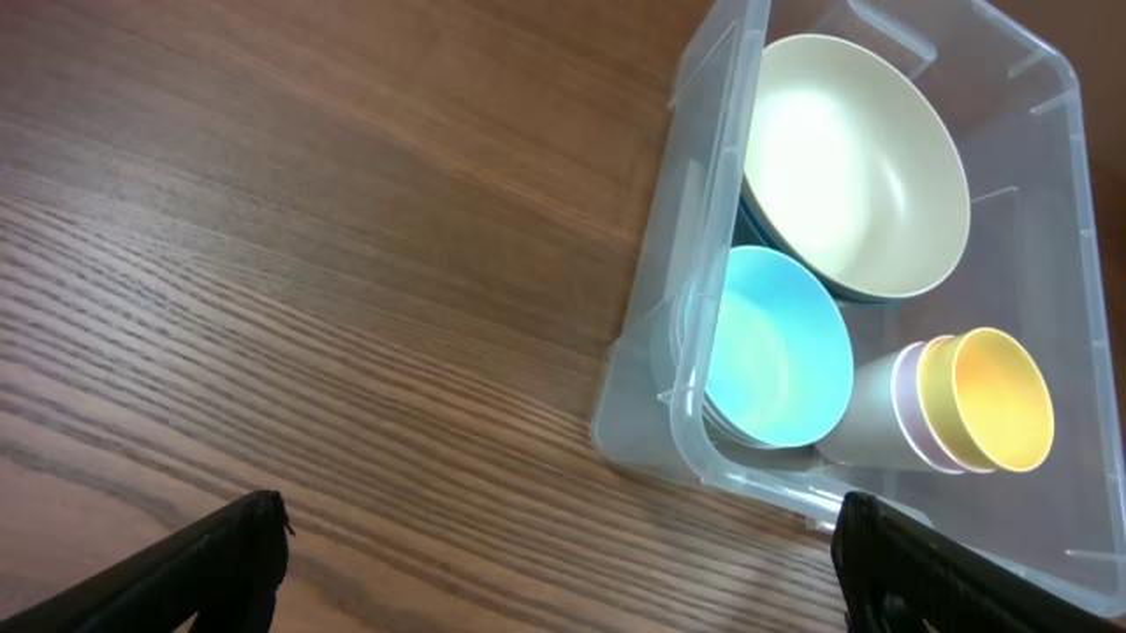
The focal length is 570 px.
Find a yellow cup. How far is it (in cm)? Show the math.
Pixel: (987, 401)
Edge pixels: (955, 337), (1021, 470)
Apparent size = √((1021 - 955)² + (470 - 337)²) = 148 px
True size ≈ 7.8 cm
Depth = focal length × true size / apparent size = 570 × 7.8 / 148 = 30.0 cm
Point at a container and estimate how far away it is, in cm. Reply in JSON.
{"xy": [1038, 517], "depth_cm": 32.5}
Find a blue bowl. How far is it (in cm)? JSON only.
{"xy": [780, 371], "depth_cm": 37.0}
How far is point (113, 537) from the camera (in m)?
0.26
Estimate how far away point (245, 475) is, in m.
0.28
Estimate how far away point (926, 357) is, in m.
0.31
